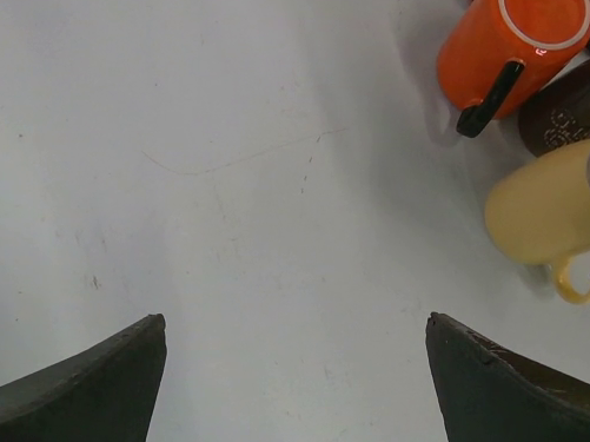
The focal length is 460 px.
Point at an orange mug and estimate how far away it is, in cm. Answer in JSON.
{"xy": [523, 30], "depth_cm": 31.4}
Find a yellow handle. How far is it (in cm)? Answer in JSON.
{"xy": [559, 268], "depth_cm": 35.8}
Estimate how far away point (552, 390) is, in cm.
8.4
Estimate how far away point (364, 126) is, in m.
0.381
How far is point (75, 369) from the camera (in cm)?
9.8
